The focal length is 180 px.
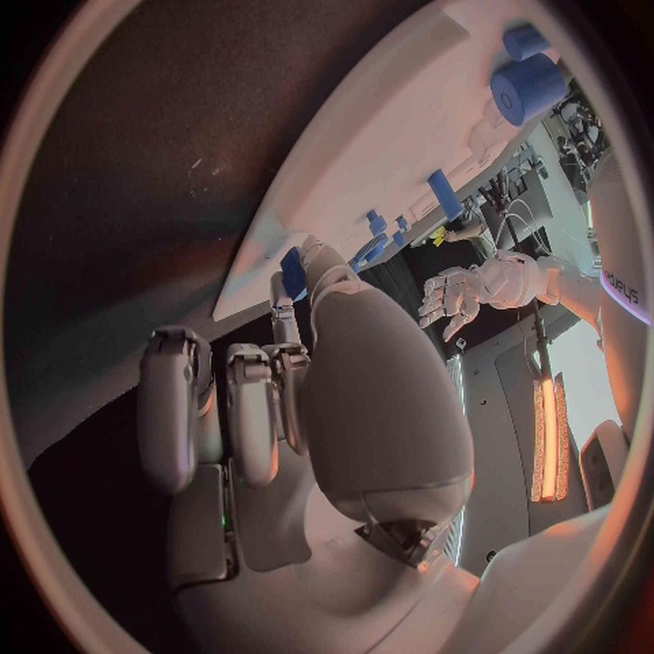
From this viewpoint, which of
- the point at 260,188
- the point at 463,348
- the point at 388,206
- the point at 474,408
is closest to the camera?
the point at 260,188

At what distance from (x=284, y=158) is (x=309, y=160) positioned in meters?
0.014

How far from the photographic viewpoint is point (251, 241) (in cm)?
9.5

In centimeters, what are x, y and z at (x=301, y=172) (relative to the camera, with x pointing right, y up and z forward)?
(-0.9, 5.4, 6.9)

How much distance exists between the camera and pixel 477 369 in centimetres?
182.1

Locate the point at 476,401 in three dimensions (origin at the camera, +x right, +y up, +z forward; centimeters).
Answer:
(167.1, -64.8, 151.3)

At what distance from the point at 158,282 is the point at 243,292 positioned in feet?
0.261

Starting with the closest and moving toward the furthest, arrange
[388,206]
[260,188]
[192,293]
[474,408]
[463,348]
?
[260,188] → [192,293] → [388,206] → [474,408] → [463,348]

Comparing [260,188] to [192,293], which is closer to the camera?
[260,188]

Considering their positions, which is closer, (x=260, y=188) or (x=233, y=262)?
(x=260, y=188)

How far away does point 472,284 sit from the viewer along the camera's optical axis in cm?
33.6

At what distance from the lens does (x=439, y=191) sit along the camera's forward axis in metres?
0.120

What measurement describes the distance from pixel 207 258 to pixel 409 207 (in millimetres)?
231

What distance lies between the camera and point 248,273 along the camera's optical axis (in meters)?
0.128

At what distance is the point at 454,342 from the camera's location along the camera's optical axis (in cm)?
220.8

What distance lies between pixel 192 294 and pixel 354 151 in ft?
0.392

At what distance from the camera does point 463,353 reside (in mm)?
2193

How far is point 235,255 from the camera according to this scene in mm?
108

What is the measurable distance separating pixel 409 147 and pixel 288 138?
0.205 ft

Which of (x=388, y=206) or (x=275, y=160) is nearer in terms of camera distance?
(x=275, y=160)

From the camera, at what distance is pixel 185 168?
0.044 meters

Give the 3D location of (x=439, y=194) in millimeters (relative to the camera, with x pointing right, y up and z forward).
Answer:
(99, 90, 121)
